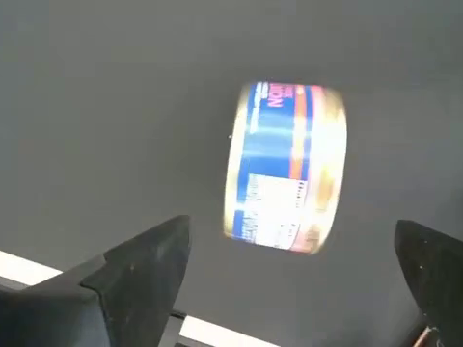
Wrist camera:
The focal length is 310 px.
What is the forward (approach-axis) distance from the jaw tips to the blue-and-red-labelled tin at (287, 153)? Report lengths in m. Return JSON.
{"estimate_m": 0.020}
